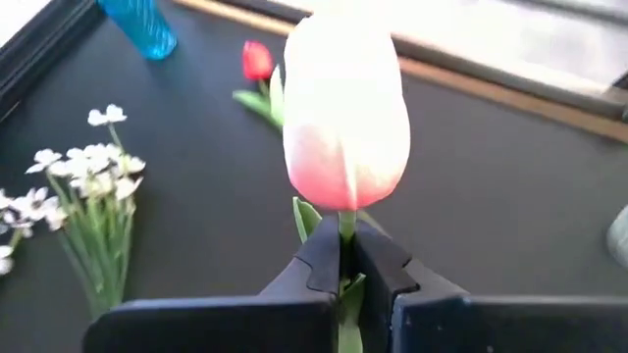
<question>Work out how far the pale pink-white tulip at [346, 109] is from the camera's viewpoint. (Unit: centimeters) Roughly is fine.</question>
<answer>7 centimeters or so.</answer>
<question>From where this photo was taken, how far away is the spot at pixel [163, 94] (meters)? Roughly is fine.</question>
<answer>Around 0.42 meters.</answer>
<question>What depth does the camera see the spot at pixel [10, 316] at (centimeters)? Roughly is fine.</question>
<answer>Approximately 33 centimeters.</answer>
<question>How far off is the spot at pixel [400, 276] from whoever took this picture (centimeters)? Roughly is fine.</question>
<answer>That's 7 centimeters.</answer>
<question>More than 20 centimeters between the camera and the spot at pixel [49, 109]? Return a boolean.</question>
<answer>true</answer>
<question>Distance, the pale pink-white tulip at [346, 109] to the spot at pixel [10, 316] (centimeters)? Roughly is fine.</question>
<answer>My estimate is 44 centimeters.</answer>
